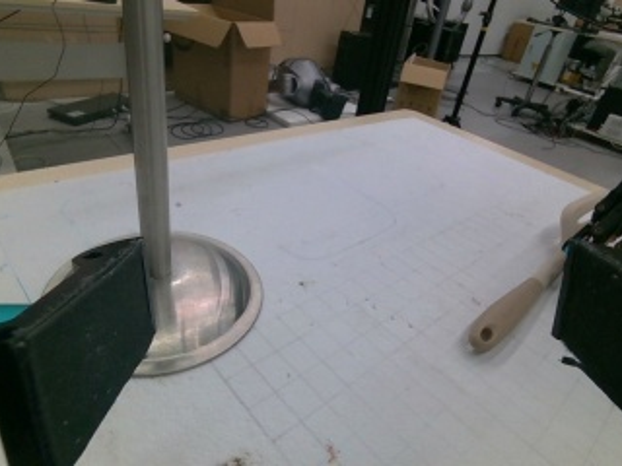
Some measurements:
Between the spot at pixel (109, 371) and the handle at (521, 296), the one lying at greater depth is the handle at (521, 296).
Between the spot at pixel (370, 268) and the spot at pixel (172, 111), the one lying at greater depth is the spot at pixel (172, 111).
Between the spot at pixel (300, 63) and the spot at pixel (18, 200), the one lying at greater depth is the spot at pixel (300, 63).
Between the spot at pixel (199, 103) and the spot at pixel (339, 298), the one lying at greater depth is the spot at pixel (199, 103).
The handle at (521, 296) and the spot at pixel (199, 103) sit about 235 centimetres from each other.
The distance separating the spot at pixel (172, 111) and the spot at pixel (109, 371) is roughly 245 centimetres.
